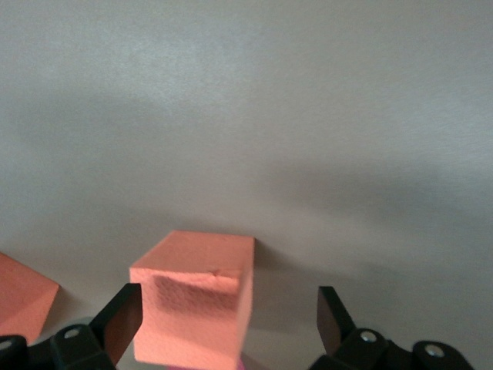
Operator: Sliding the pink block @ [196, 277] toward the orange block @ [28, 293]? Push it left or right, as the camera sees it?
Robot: left
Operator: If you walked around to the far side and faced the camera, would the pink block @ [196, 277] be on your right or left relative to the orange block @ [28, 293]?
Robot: left
